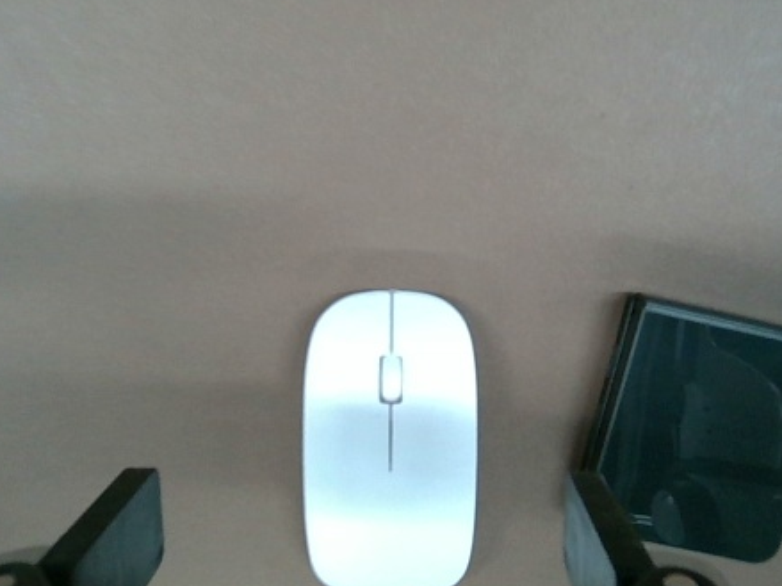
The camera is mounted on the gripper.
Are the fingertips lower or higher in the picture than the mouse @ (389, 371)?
lower
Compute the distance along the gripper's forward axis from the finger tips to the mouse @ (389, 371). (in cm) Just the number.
5.6
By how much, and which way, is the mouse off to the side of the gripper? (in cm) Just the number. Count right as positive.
+0.4
